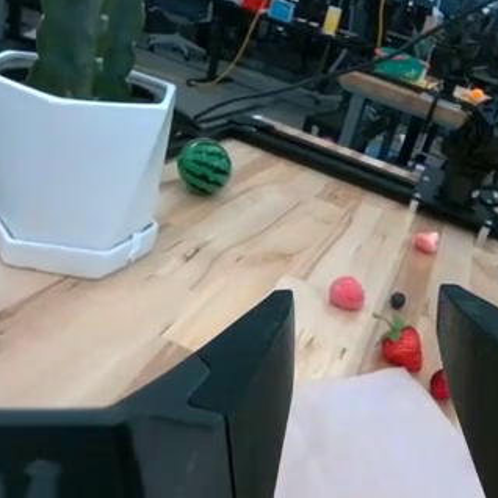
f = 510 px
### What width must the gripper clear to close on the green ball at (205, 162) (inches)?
2.3 in

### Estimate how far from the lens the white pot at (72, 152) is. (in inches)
13.4 in

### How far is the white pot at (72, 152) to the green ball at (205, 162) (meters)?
0.233 m

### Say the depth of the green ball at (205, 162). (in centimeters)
56.8 cm

